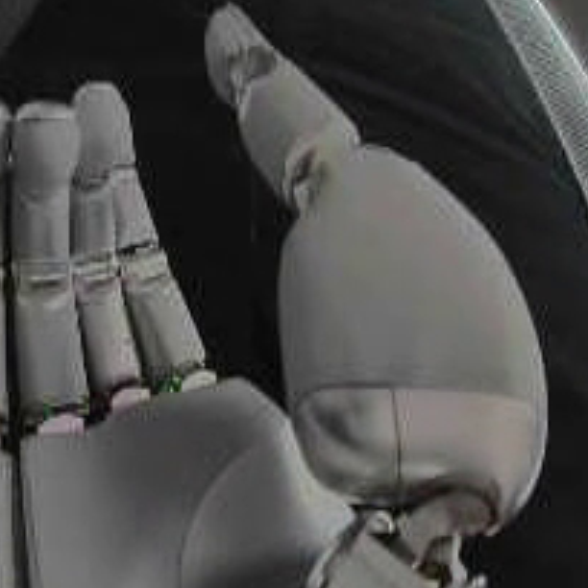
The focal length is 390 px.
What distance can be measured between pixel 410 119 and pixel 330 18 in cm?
37.8

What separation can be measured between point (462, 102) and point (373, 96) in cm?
43.2

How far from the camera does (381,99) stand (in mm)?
1068

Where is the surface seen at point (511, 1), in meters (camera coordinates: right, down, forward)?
(1.219, -1.125, 1.651)

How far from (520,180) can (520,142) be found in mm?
192

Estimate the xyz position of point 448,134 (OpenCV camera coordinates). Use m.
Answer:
(0.498, -0.374, 1.140)

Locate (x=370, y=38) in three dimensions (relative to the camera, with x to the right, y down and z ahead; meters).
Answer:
(0.280, -0.664, 1.172)

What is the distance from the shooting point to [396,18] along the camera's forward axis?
1.297 m

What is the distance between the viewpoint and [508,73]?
5.024 ft

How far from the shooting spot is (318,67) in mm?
1003

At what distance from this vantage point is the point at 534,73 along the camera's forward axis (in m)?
1.586

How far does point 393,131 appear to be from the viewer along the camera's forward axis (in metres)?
1.034

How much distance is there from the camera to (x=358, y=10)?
1216mm

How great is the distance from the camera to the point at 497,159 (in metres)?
1.202

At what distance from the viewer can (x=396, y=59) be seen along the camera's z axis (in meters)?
1.186
